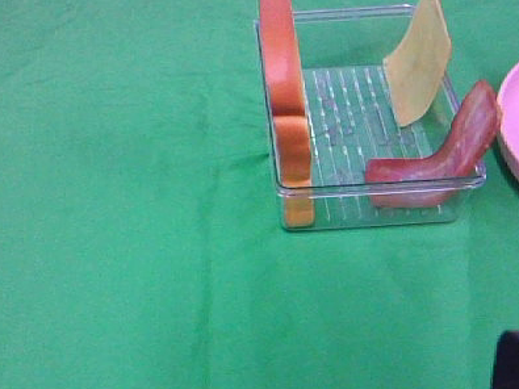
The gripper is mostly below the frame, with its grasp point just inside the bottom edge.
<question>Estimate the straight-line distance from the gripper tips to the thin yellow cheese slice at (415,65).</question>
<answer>16.7 in</answer>
